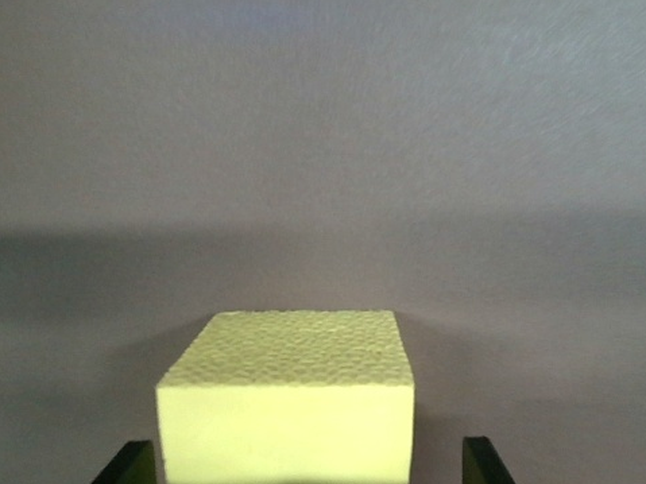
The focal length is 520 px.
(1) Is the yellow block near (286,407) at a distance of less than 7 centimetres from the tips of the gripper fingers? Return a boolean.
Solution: true
